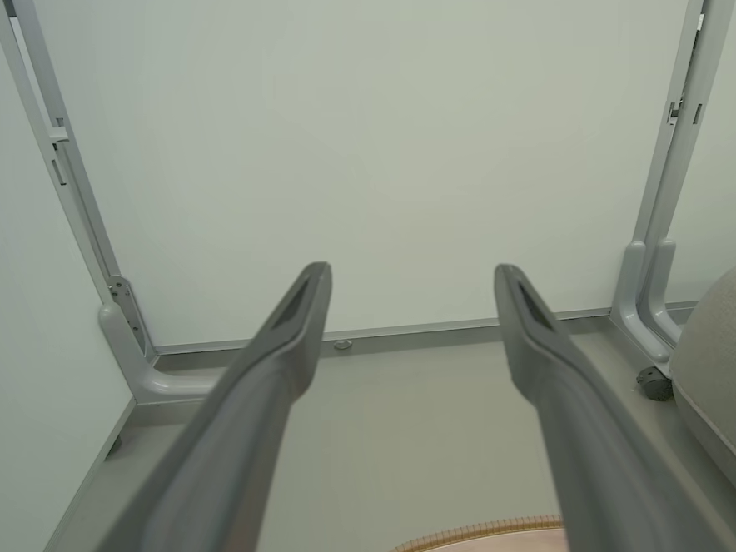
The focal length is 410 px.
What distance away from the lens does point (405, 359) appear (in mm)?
833

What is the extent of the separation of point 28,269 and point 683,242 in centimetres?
103.9

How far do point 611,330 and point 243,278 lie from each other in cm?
75.2

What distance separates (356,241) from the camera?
70.7 centimetres

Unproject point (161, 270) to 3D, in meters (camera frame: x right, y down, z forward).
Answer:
(-0.346, -0.010, 0.711)

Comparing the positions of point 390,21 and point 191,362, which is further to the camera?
point 191,362

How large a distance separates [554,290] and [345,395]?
17.77 inches

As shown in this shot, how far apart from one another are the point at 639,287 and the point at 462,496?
0.54 m

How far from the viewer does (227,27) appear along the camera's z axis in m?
0.54

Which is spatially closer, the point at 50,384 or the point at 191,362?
the point at 50,384

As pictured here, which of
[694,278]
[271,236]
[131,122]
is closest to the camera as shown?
[131,122]

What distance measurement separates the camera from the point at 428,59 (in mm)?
570

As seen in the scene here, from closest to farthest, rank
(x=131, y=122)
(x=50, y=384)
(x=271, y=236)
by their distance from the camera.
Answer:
(x=50, y=384) → (x=131, y=122) → (x=271, y=236)

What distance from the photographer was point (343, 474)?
2.061 ft

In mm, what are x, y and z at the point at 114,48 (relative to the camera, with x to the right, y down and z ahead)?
(-336, -301, 540)

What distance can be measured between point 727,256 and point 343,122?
2.650 ft

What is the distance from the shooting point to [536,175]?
2.186 ft

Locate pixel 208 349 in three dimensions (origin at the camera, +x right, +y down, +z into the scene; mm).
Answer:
(-299, 138, 802)

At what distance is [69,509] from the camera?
1.714ft

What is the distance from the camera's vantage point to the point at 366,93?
0.59 meters

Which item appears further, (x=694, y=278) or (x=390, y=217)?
(x=694, y=278)

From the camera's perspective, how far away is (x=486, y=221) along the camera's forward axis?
70.3 centimetres

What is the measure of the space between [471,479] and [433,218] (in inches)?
16.23
